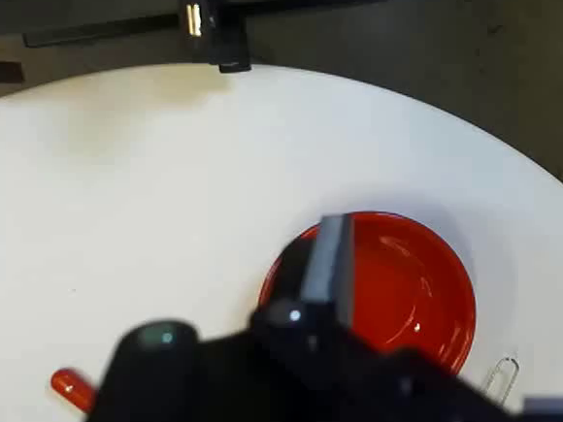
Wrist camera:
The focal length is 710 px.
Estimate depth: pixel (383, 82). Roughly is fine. 130 centimetres
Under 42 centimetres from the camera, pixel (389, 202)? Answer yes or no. No
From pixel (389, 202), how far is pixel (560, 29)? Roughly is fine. 88 centimetres
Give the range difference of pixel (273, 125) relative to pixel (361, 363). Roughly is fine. 46 centimetres
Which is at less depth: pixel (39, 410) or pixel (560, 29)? Pixel (39, 410)
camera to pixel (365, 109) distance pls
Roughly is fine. 56 centimetres
